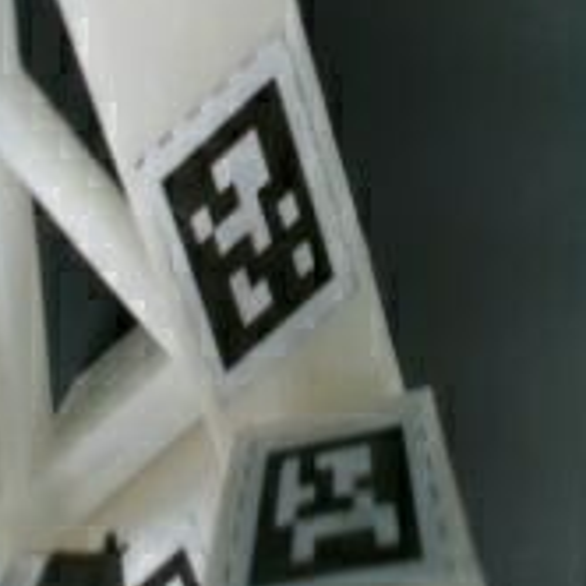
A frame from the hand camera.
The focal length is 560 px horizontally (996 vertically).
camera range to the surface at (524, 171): 18.6 cm.
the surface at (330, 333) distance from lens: 9.0 cm.
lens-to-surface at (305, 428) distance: 7.7 cm.
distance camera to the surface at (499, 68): 18.1 cm.
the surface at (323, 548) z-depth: 6.5 cm.
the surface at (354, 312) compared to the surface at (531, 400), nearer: The surface at (354, 312).
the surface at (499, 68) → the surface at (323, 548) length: 14.5 cm.
